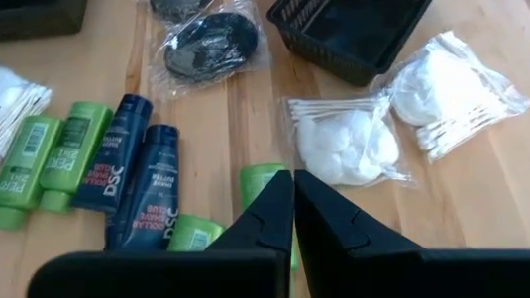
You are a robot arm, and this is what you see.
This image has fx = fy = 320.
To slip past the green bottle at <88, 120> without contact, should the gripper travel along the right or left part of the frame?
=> right
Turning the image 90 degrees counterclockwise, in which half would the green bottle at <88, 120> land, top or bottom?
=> bottom
